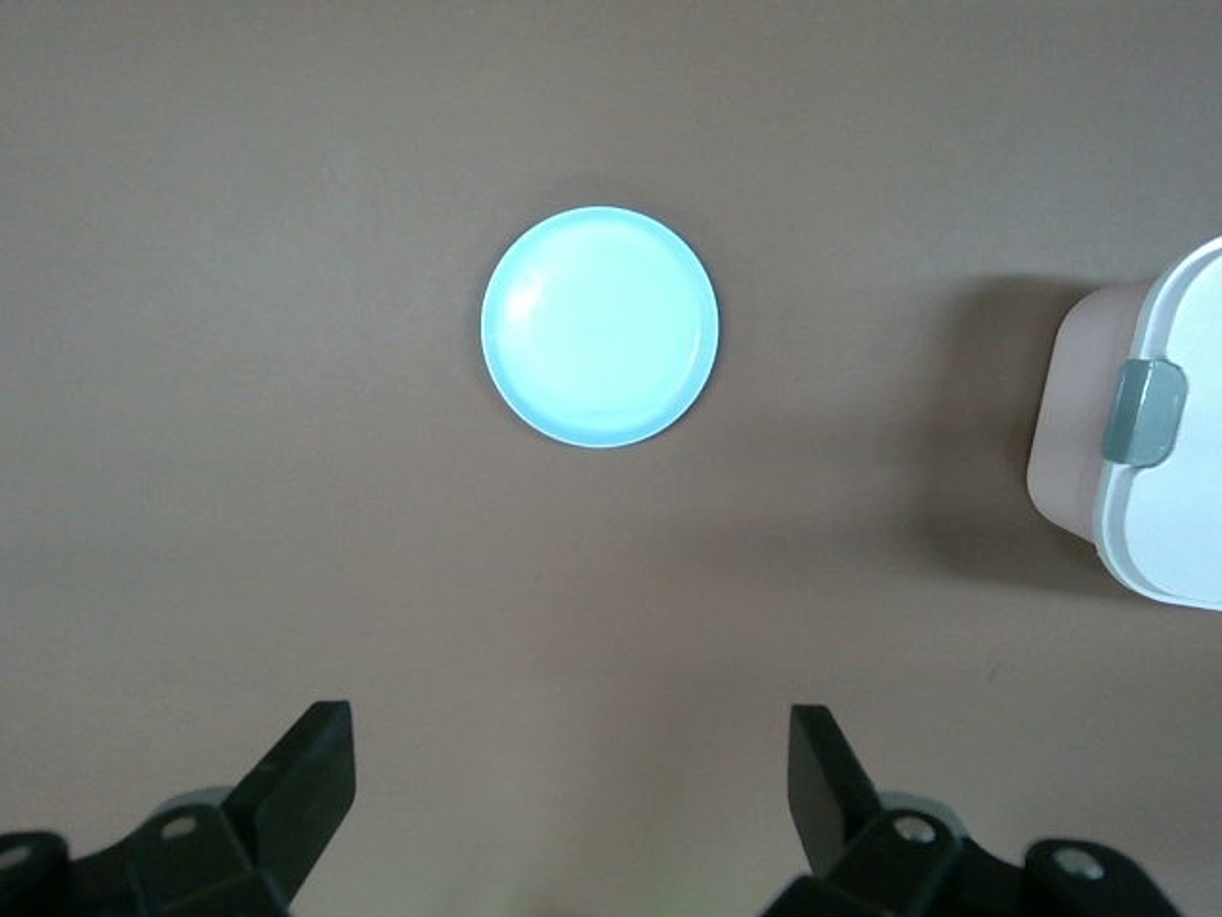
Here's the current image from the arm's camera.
Input: From this photo, how wide is the light blue plate?
A: 35.3 cm
B: 18.6 cm
Output: B
Input: For this image, determine the depth of the light blue plate.
A: 59.1 cm
B: 148.6 cm
C: 93.7 cm
D: 235.6 cm
Output: A
